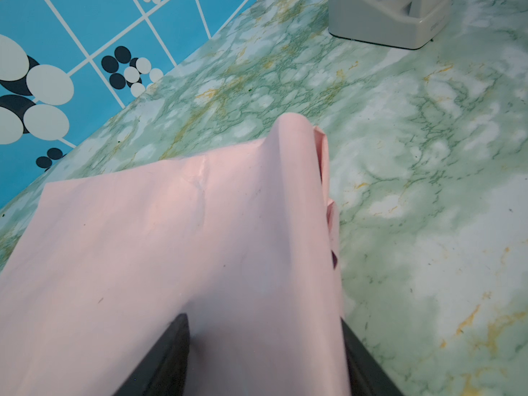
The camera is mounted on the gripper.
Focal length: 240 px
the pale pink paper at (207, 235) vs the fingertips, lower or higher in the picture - higher
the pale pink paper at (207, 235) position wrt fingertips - 2.2 centimetres to the left / 1.8 centimetres up / 3.2 centimetres forward
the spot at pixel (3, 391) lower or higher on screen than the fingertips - lower
